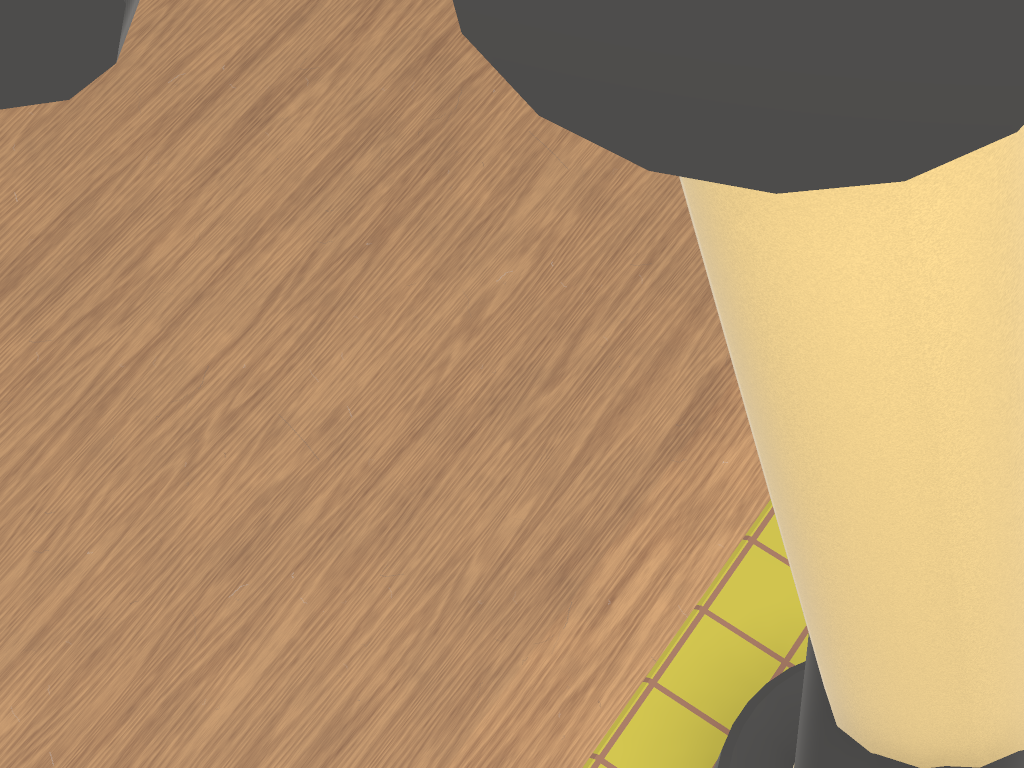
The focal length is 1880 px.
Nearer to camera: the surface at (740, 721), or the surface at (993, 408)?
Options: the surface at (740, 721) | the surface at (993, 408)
the surface at (993, 408)
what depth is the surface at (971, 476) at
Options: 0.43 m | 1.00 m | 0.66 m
0.43 m
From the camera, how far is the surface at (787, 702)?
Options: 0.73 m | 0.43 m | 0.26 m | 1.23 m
0.73 m
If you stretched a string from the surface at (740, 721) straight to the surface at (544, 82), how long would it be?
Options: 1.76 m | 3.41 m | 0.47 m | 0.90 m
0.47 m
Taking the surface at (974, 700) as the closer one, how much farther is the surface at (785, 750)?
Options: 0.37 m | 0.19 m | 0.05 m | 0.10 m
0.19 m
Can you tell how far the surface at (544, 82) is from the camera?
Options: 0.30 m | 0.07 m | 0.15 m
0.30 m
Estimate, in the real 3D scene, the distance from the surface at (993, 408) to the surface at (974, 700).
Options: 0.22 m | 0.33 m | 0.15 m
0.15 m
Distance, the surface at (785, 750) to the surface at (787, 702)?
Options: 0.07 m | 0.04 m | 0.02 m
0.02 m
